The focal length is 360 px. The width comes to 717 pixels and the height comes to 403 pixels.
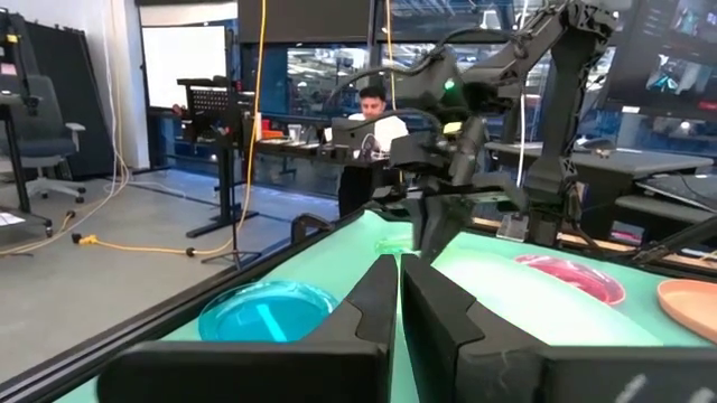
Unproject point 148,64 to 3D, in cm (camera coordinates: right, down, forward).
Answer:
(-236.1, -155.9, 397.4)

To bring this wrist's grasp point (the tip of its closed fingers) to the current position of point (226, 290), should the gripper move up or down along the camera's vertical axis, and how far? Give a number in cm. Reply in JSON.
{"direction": "down", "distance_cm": 9.1}

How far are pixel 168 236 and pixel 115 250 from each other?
0.374m

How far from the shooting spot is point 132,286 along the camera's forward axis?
83.95 inches

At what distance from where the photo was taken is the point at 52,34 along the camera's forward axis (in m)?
3.607

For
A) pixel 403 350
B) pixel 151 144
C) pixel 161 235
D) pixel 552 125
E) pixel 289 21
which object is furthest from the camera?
pixel 151 144

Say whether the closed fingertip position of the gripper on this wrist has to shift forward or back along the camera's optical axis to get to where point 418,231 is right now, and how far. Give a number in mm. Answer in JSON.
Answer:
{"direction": "forward", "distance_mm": 307}

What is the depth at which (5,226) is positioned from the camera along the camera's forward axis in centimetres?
257.9

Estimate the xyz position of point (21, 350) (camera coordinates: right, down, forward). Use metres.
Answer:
(-1.478, 0.635, 1.564)

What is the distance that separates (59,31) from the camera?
3678 millimetres

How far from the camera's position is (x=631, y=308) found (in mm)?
497

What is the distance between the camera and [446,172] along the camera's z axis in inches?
15.68

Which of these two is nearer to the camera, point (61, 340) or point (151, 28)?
point (61, 340)

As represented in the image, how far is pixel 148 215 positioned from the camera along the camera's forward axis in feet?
10.718

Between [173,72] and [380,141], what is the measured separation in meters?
2.767

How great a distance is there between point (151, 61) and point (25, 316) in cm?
309.7

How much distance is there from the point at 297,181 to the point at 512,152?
9.878 feet

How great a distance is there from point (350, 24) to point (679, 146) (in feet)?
9.761

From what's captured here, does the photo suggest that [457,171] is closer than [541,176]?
Yes

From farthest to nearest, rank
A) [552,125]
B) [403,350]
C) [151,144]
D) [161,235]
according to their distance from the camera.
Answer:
[151,144], [161,235], [552,125], [403,350]

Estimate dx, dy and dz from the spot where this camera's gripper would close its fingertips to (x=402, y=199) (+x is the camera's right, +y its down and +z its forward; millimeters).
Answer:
(40, -26, 336)

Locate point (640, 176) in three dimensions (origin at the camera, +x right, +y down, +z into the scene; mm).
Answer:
(730, -76, 941)

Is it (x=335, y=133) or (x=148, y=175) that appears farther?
(x=148, y=175)

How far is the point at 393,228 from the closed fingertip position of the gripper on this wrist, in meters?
0.641

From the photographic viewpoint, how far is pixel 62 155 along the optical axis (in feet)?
10.343

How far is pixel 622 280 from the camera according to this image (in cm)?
57.8

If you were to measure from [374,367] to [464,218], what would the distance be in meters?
0.379
